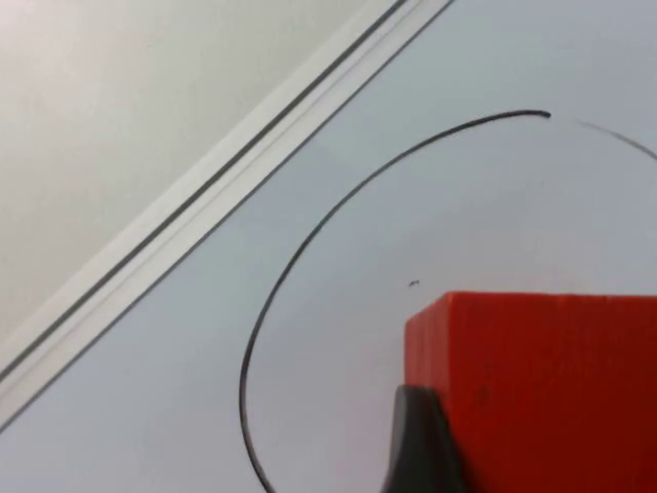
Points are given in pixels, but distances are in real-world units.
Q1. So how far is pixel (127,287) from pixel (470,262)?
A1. Around 93 mm.

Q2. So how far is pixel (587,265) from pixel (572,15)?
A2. Around 75 mm.

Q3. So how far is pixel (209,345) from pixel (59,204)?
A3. Around 63 mm.

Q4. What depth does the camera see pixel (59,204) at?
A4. Around 182 mm.

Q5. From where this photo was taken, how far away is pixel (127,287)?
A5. Around 171 mm.

